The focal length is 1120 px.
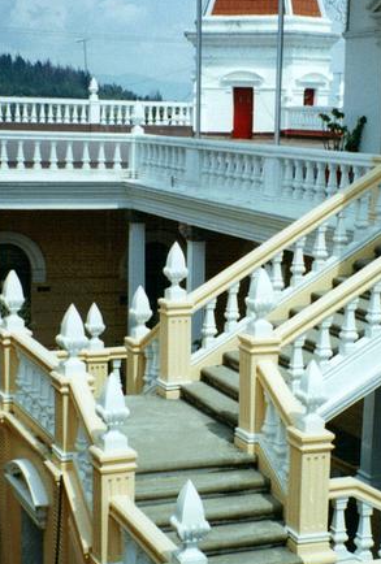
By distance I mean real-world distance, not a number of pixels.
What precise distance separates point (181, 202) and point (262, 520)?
9.76 m

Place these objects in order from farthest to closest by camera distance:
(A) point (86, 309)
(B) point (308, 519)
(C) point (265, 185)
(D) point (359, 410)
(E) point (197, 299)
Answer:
1. (A) point (86, 309)
2. (D) point (359, 410)
3. (C) point (265, 185)
4. (E) point (197, 299)
5. (B) point (308, 519)

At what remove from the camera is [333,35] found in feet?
89.9

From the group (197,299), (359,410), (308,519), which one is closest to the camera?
(308,519)

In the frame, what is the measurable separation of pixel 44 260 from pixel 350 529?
1181 cm

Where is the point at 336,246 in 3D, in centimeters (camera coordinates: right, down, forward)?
(161, -40, 1238)

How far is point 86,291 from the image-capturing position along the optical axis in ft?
77.4

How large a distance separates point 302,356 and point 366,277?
0.95 m

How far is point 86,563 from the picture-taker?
8.68 metres

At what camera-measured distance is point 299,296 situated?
39.4 ft

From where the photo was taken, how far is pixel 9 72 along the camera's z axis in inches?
492

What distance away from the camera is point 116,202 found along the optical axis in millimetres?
21159

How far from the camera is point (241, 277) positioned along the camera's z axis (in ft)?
39.3

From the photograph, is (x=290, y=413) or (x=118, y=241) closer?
(x=290, y=413)

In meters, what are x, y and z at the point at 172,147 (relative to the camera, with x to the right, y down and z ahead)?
(-0.30, -2.25, 19.03)

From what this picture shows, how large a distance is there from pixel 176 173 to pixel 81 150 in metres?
3.72

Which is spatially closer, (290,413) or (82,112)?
(290,413)

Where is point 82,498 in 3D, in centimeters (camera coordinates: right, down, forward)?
(-88, 177, 914)

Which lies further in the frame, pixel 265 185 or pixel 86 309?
pixel 86 309

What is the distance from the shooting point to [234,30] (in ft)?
89.3

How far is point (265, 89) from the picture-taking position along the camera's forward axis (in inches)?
1106

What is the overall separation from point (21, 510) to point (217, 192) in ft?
23.3

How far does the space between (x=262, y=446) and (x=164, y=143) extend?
10780 millimetres
